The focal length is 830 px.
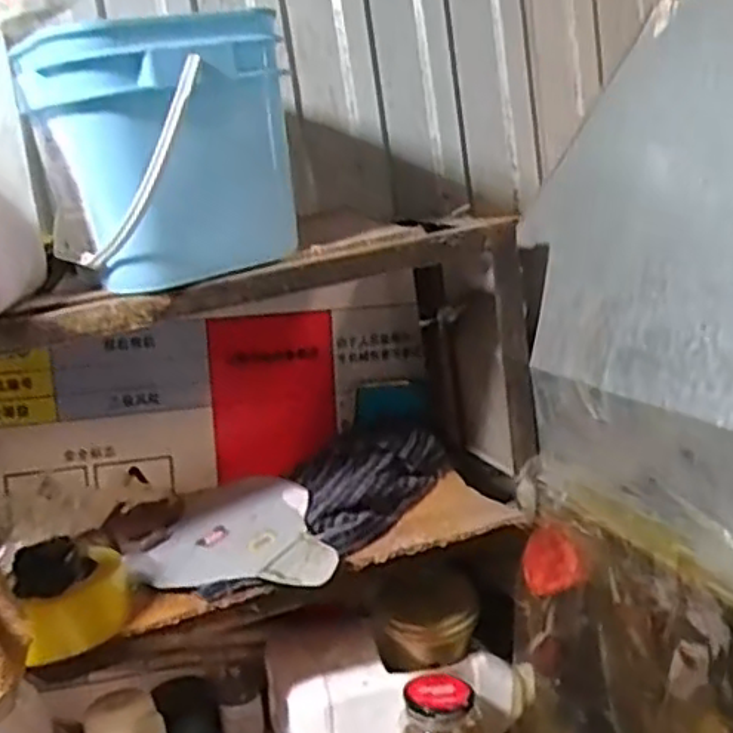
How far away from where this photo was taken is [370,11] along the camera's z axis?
995 mm

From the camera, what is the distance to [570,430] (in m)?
0.777

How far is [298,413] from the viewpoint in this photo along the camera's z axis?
1.027 metres

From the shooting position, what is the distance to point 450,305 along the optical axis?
3.175 ft

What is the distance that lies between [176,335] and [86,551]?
0.293 m

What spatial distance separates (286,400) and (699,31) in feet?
1.984

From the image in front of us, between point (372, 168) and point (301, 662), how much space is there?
24.21 inches

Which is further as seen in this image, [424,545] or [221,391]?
[221,391]

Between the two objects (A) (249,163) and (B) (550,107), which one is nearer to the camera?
(A) (249,163)

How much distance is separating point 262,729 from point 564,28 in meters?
0.946

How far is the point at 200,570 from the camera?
0.807 metres

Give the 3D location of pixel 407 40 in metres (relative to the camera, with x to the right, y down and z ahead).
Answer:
(0.051, -0.399, 1.010)

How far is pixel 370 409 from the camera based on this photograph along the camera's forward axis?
41.53 inches

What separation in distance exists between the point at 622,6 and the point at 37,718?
1053 millimetres

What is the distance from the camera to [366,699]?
0.868 meters

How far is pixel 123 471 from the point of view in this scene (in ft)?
3.167

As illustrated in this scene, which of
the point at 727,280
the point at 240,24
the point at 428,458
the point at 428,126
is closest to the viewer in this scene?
the point at 727,280

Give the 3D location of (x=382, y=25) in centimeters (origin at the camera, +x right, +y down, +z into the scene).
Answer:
(2.0, -41.4, 100.3)

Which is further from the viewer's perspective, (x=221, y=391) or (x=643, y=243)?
(x=221, y=391)

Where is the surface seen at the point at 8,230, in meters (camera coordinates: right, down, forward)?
(-0.289, -0.110, 0.665)

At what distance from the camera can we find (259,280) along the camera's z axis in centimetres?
69.5

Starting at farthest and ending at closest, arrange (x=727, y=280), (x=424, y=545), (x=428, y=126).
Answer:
(x=428, y=126) → (x=424, y=545) → (x=727, y=280)

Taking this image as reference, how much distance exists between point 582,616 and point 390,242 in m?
0.412
